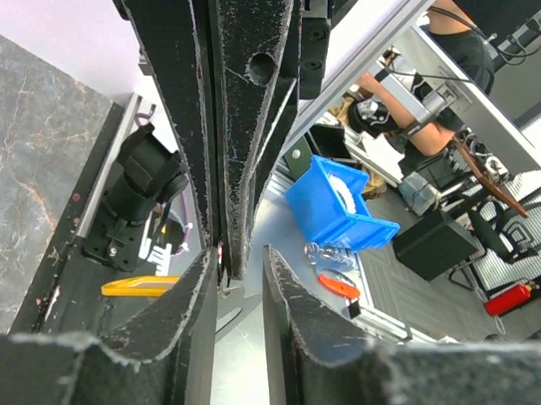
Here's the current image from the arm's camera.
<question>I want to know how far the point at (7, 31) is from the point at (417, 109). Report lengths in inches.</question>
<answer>30.6 inches</answer>
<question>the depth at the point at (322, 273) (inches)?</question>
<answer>32.7 inches</answer>
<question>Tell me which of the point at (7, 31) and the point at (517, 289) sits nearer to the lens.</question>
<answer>the point at (7, 31)</answer>
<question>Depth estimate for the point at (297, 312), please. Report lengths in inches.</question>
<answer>3.6 inches</answer>
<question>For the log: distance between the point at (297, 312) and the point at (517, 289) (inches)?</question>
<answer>166.2 inches</answer>
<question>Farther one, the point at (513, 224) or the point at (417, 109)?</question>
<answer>the point at (513, 224)</answer>
